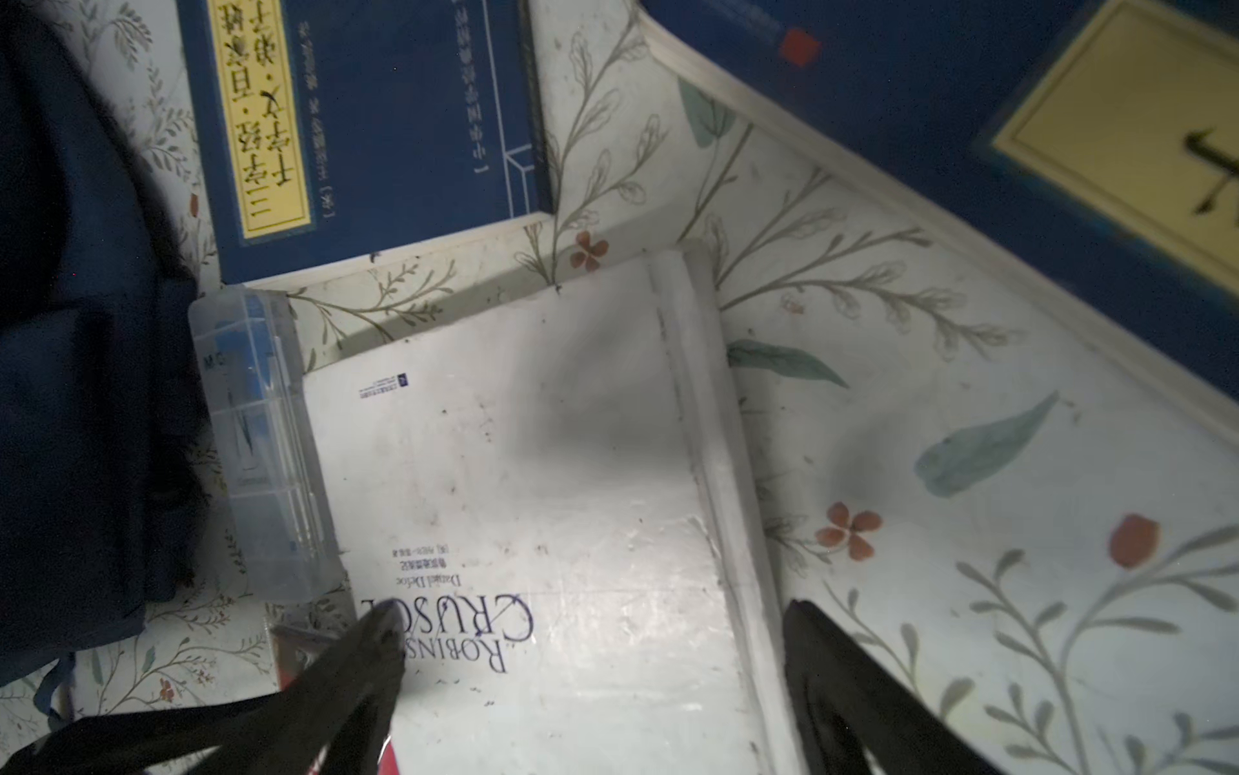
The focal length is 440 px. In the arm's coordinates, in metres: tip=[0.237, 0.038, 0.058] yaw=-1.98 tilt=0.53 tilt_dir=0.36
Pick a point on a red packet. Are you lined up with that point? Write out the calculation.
Red packet: at (299, 647)
Where the gripper would land: (635, 556)
Gap right in the picture ≈ -0.173 m
Gap up in the picture ≈ -0.081 m
Picture right, in the arm's axes = (cos(yaw), sin(yaw)) = (cos(-1.98), sin(-1.98)) = (-0.398, -0.917)
Picture up, in the arm's axes = (-sin(yaw), cos(yaw)) = (0.917, -0.398)
Move = gap right × picture right + gap up × picture up = -0.173 × (-0.398, -0.917) + (-0.081) × (0.917, -0.398) = (-0.005, 0.191) m
Target = tip + move = (0.237, 0.038) + (-0.005, 0.191) = (0.232, 0.229) m
Distance to move = √((-0.005)² + 0.191²) = 0.191 m
Lined up (within 0.02 m)? 0.191 ≥ 0.02, so no
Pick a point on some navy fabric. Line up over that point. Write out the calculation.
Navy fabric: at (100, 407)
Where the gripper would land: (635, 556)
Gap right in the picture ≈ -0.236 m
Gap up in the picture ≈ 0.029 m
Picture right, in the arm's axes = (cos(yaw), sin(yaw)) = (cos(-1.98), sin(-1.98)) = (-0.398, -0.917)
Picture up, in the arm's axes = (-sin(yaw), cos(yaw)) = (0.917, -0.398)
Move = gap right × picture right + gap up × picture up = -0.236 × (-0.398, -0.917) + 0.029 × (0.917, -0.398) = (0.121, 0.205) m
Target = tip + move = (0.237, 0.038) + (0.121, 0.205) = (0.358, 0.243) m
Distance to move = √(0.121² + 0.205²) = 0.238 m
Lined up before the move (within 0.02 m)? 0.238 ≥ 0.02, so no
